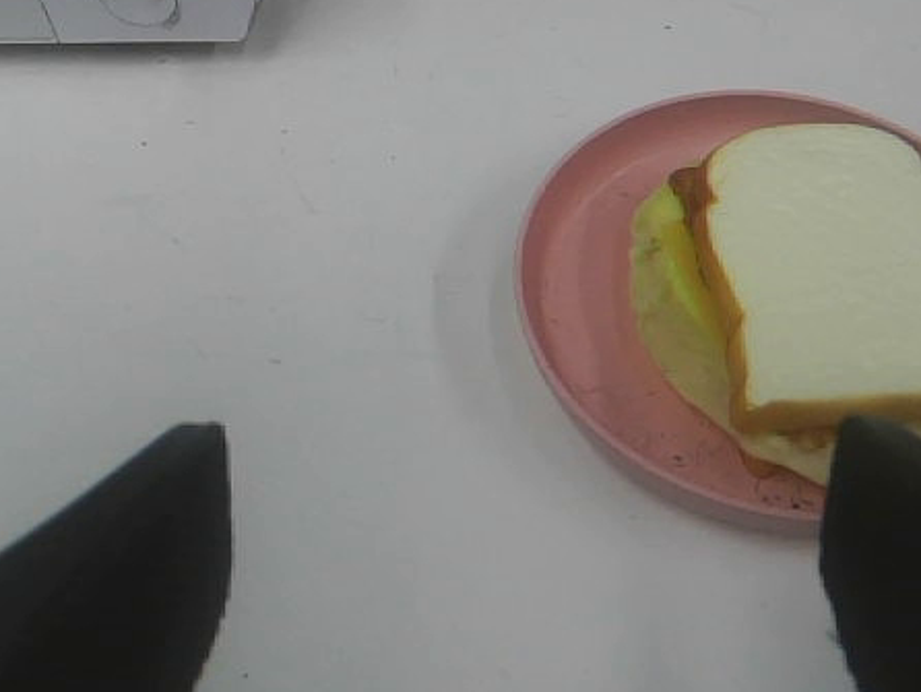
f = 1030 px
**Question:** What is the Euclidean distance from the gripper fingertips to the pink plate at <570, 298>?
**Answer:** 30.7 cm

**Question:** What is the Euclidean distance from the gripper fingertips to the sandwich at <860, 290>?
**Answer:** 28.2 cm

